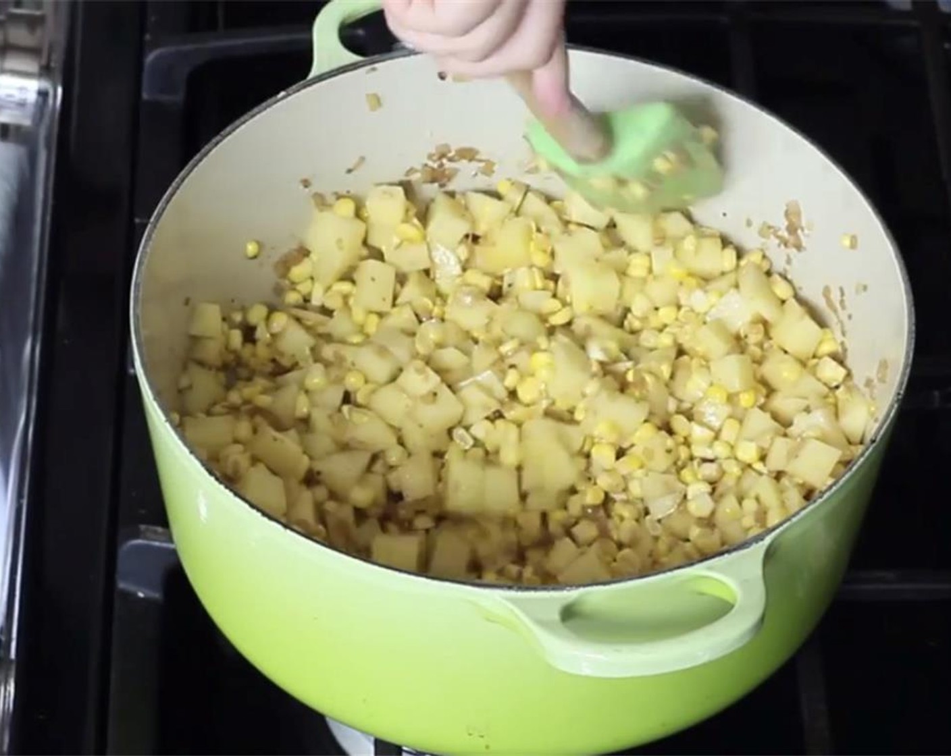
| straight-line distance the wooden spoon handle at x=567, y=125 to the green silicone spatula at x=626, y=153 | 2.4 in. |
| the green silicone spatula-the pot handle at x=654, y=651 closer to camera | The pot handle. |
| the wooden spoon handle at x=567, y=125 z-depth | 32.2 in. |
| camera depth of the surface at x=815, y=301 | 36.3 in. |
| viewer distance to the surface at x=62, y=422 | 34.4 in. |
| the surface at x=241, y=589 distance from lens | 30.3 in. |
